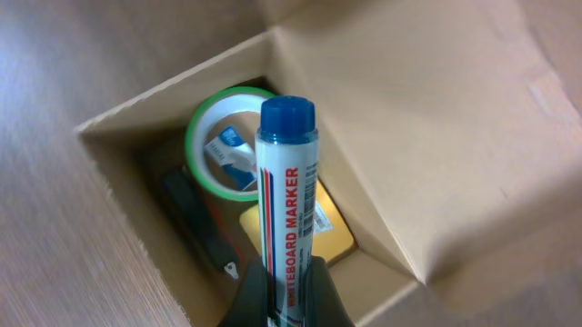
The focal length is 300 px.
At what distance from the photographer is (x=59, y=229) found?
253 mm

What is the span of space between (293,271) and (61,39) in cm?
31.1

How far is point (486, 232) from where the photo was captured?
185 mm

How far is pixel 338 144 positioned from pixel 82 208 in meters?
0.229

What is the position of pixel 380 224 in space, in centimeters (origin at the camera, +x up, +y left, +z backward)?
(-4.2, -6.2, -19.8)

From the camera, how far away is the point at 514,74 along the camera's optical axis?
0.177m

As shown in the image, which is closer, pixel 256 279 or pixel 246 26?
pixel 256 279

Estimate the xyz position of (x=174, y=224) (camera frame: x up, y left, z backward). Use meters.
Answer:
(-0.051, 0.094, -0.243)

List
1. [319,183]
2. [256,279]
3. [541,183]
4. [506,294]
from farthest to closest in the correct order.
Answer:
[319,183], [541,183], [506,294], [256,279]

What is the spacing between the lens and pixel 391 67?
0.601 ft

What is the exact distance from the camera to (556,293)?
31.6 centimetres

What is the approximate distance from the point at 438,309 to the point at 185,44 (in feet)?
1.182

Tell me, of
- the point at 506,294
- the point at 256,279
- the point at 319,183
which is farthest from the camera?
the point at 319,183

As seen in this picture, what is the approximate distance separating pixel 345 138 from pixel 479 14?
4.31 inches

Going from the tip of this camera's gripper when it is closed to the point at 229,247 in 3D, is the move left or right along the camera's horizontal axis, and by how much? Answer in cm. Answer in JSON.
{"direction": "left", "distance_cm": 4.7}

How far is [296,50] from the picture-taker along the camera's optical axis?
0.187 m

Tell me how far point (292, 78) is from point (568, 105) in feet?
0.553

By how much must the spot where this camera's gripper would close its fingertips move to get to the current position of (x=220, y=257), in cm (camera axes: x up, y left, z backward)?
(-4.1, 5.4, -14.2)

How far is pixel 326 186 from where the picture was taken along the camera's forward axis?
0.903ft

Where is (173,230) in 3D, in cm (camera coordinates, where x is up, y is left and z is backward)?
(-5.3, 9.1, -23.3)

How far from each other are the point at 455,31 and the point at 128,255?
0.993 ft

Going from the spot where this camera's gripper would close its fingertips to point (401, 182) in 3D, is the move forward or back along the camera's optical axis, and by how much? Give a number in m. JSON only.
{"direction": "forward", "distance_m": 0.092}

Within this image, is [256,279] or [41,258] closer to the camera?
[256,279]

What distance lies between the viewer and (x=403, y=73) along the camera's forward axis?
0.600ft

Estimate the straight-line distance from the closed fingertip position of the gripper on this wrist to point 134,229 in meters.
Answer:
0.116

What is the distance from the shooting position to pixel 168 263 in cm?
18.8
